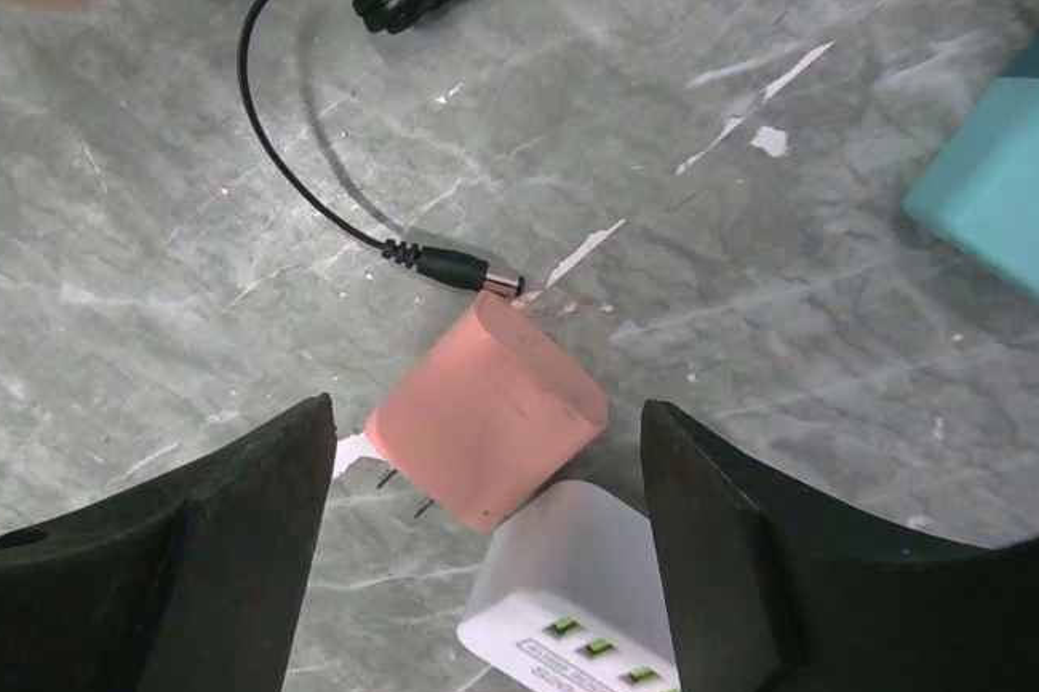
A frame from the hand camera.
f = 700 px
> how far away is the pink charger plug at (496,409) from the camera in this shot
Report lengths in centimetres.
15.6cm from the camera.
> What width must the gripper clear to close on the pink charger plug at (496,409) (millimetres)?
I'd estimate 47mm.
